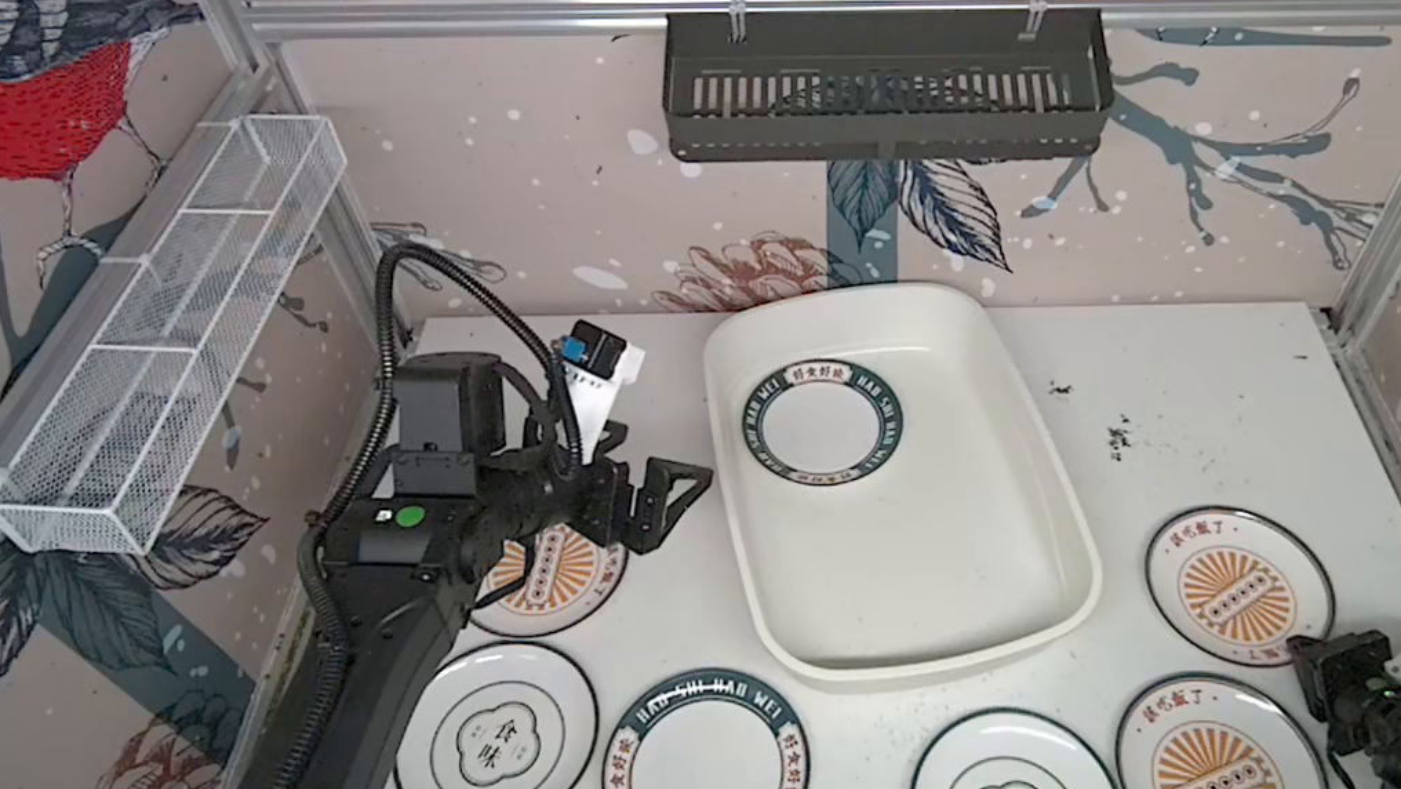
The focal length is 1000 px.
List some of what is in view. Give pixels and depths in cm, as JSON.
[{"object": "green ring plate", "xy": [706, 773], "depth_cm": 88.2}, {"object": "horizontal aluminium frame bar", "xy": [258, 2], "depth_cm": 94.2}, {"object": "white wire mesh shelf", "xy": [102, 472], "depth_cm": 70.9}]
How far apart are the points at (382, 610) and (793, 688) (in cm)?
47.4
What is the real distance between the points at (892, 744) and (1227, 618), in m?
0.35
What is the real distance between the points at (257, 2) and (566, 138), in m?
0.30
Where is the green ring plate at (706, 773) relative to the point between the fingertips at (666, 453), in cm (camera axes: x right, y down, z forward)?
2.1, 28.5, 9.0
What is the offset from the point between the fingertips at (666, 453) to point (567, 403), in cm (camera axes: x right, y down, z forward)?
-4.5, -3.8, -13.2
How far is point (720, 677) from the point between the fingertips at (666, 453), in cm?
25.7
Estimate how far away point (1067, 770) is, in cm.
87.6
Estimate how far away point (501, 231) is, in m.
1.17
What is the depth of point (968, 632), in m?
0.95
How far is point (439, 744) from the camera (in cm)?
90.0
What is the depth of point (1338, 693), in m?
0.85
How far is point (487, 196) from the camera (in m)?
1.14
